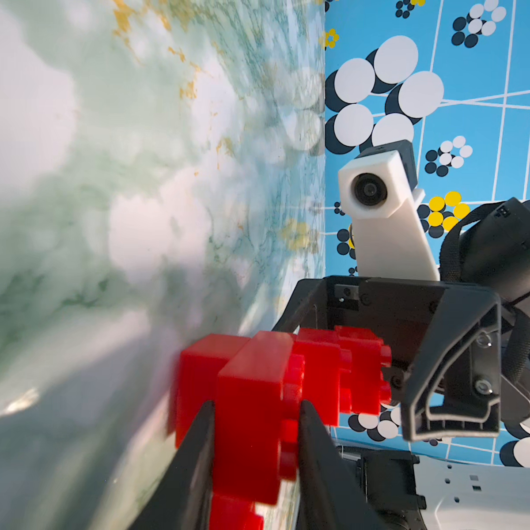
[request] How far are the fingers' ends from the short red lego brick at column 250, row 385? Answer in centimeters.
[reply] 1.5 centimeters
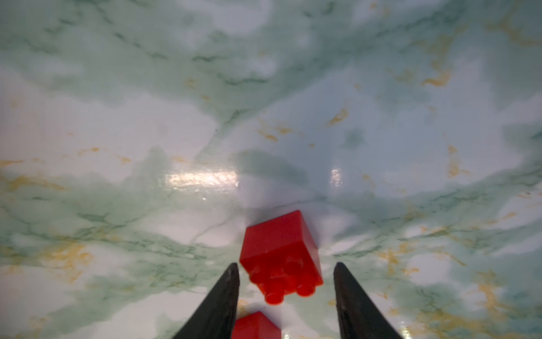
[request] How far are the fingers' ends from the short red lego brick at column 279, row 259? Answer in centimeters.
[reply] 1.5 centimeters
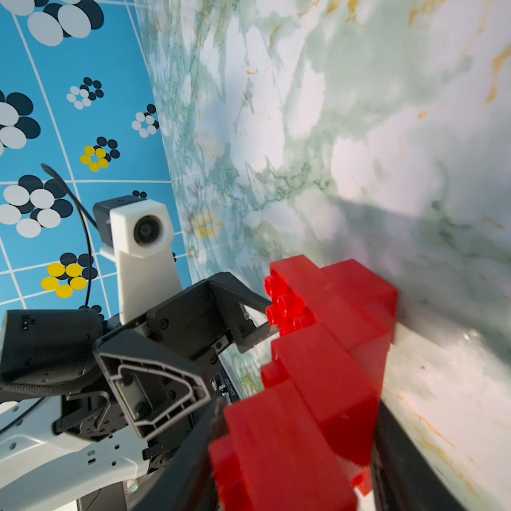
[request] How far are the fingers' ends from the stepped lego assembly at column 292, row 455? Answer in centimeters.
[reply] 3.5 centimeters
